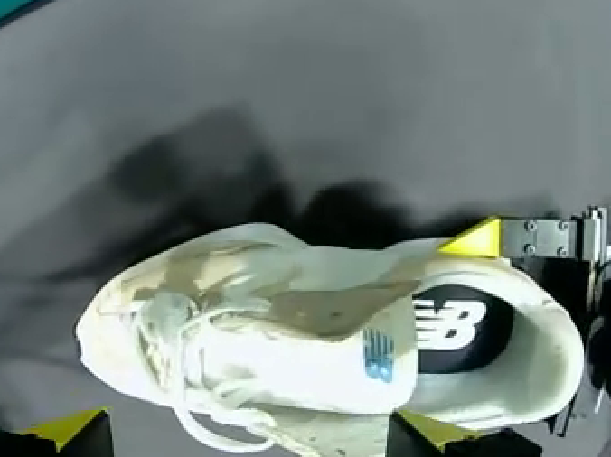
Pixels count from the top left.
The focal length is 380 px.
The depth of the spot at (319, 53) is 23 cm.
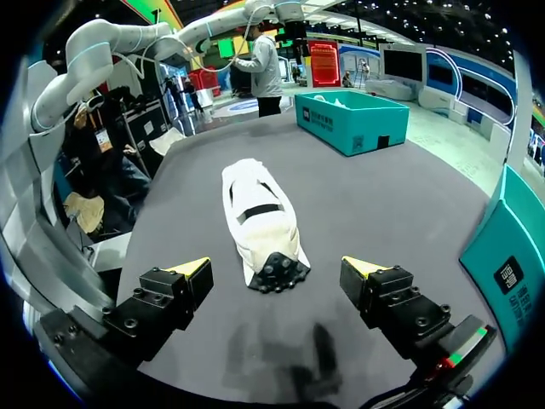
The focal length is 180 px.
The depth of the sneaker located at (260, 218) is 18 cm.
